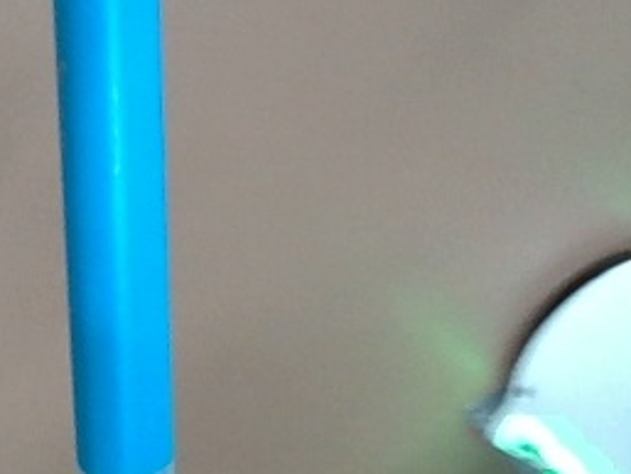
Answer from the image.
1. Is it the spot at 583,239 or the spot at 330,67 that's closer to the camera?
spot at 330,67
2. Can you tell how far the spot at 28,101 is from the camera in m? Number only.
0.346
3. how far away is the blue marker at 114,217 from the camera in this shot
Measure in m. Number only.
0.123
